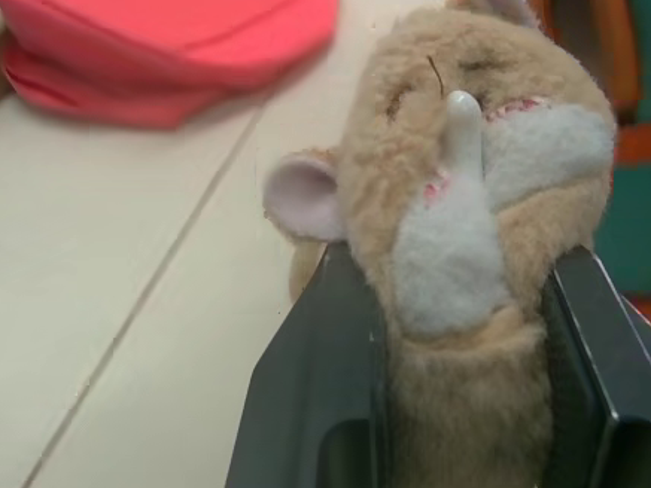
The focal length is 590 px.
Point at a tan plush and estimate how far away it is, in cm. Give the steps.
Pixel: (467, 176)
Opposite edges: (382, 40), (550, 431)
Size in the image = √((550 - 382)² + (431 - 40)²) = 426 px
Real size ≈ 6.0 cm
Distance from the camera = focal length × real size / size in the image = 590 × 6.0 / 426 = 8.3 cm
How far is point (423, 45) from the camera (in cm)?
8.9
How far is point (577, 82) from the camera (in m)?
0.088
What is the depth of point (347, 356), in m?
0.062
